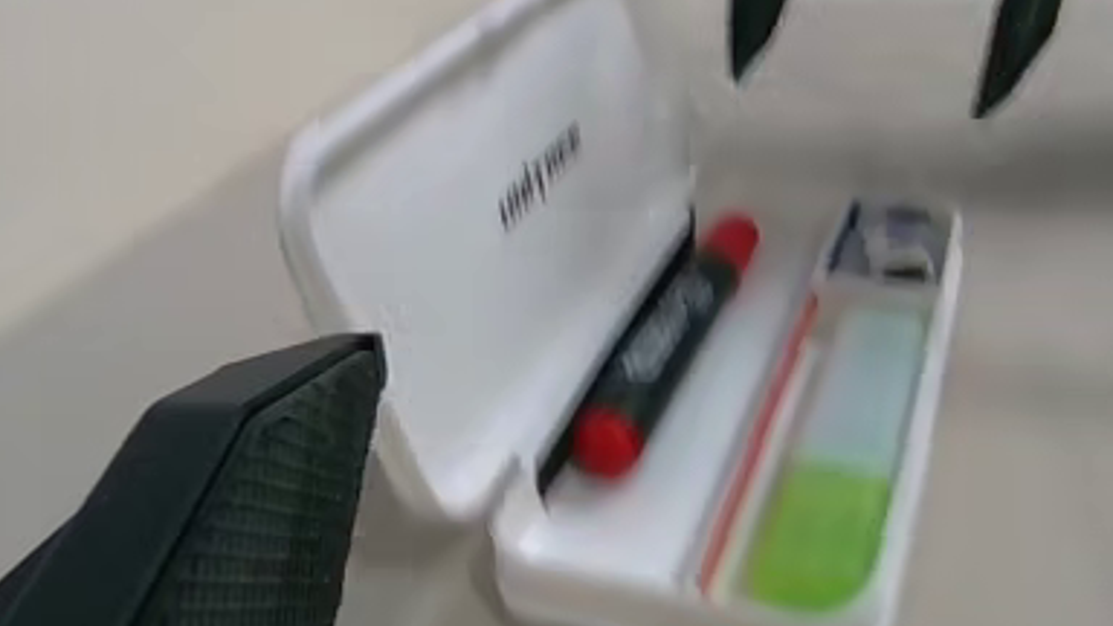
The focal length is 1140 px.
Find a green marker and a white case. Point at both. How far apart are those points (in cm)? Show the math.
Green marker: pixel (815, 549), depth ≈ 24.6 cm
White case: pixel (488, 210), depth ≈ 25.0 cm
Gap across the image ≈ 10.3 cm
Depth gap = 25.0 − 24.6 = 0.4 cm
Straight-line distance = √(gap across the image² + depth gap²) = √(10.3² + 0.4²) = 10.3 cm
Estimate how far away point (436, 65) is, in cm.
22.9
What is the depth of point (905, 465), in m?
0.263
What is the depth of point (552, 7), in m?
0.274
